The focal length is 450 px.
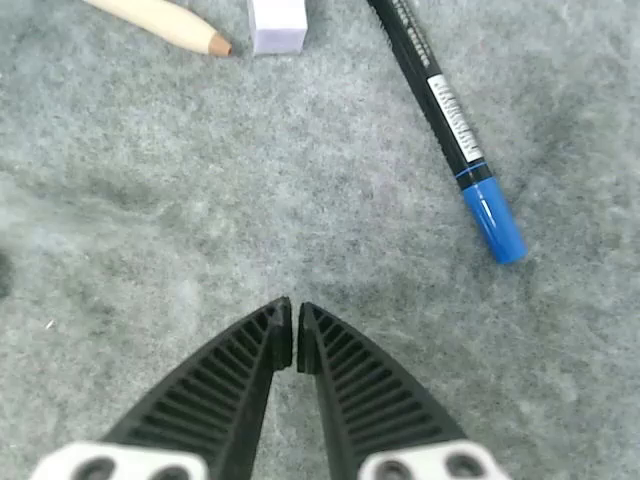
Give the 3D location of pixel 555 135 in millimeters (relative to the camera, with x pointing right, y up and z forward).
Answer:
(77, 36, 156)

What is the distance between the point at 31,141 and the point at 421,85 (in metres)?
0.129

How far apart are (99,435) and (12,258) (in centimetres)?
6.1

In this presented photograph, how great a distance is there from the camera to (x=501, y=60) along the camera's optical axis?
0.158m

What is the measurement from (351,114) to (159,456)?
119mm

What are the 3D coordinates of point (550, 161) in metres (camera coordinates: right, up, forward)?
(0.075, 0.027, 0.154)

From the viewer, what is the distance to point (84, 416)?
0.137 metres

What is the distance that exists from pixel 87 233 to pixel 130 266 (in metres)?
0.016

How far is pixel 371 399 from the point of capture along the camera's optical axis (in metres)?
0.093

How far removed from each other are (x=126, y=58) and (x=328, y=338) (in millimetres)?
116

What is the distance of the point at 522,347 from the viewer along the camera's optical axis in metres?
0.151

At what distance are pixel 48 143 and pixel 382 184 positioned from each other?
0.363 ft

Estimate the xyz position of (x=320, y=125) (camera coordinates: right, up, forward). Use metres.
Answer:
(-0.003, 0.039, 0.154)

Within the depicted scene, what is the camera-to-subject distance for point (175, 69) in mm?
152

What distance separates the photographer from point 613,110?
0.158 metres

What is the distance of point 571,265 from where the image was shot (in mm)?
153

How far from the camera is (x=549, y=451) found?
0.486 feet

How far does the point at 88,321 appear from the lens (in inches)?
5.55
